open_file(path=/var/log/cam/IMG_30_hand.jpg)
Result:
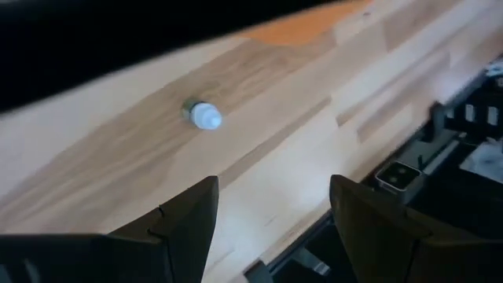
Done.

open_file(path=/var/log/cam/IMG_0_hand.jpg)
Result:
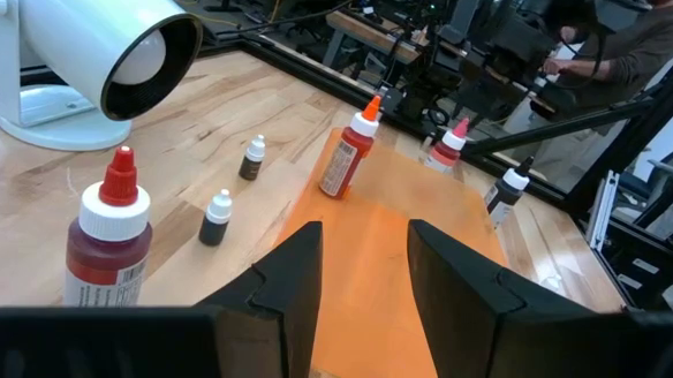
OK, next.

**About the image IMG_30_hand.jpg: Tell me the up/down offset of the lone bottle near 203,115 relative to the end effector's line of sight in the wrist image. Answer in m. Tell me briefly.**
Just 0.015 meters up.

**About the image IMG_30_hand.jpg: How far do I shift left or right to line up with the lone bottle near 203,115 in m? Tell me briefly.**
Probably 0.044 meters to the left.

